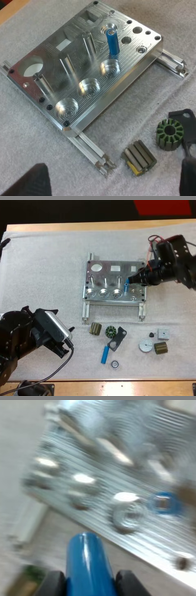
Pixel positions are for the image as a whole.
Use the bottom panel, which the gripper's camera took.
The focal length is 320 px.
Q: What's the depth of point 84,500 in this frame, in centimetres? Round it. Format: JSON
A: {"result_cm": 33}
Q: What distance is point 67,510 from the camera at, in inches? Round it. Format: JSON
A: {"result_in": 13}
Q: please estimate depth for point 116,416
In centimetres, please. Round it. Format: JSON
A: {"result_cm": 33}
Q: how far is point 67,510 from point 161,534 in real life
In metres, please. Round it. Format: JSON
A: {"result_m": 0.10}
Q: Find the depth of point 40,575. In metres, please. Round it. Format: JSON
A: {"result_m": 0.38}
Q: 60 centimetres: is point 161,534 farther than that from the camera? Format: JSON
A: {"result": false}
